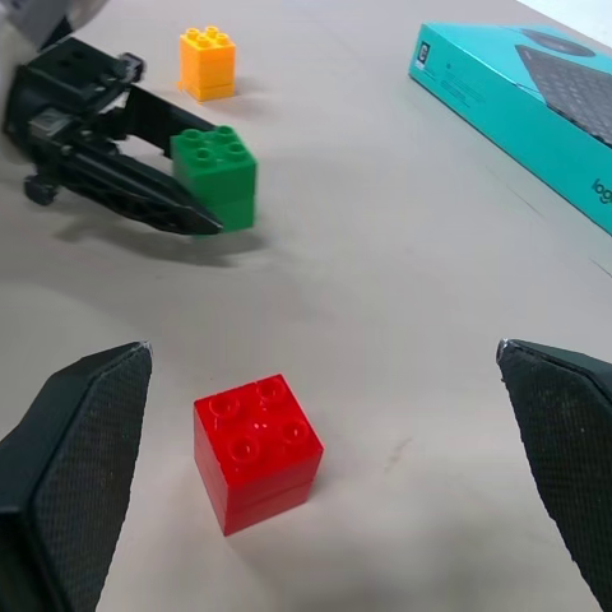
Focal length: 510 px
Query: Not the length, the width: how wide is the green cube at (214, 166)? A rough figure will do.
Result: 0.03 metres
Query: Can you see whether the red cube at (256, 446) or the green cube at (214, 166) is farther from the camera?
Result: The green cube
